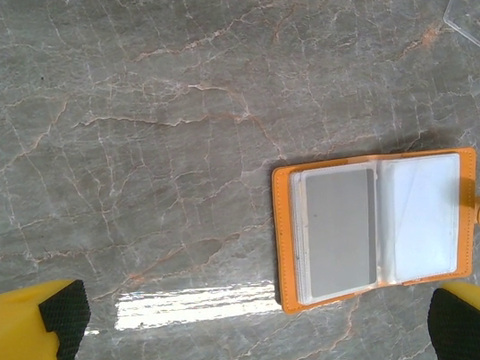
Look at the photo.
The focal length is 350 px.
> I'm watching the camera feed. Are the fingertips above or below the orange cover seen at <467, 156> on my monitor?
Below
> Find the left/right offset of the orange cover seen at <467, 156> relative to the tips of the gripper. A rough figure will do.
Right: 16 centimeters
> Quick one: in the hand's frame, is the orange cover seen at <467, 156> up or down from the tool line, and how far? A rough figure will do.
Down: 3 centimeters
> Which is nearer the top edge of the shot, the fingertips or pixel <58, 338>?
The fingertips
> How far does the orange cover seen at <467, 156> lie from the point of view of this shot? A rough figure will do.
Roughly 26 centimeters
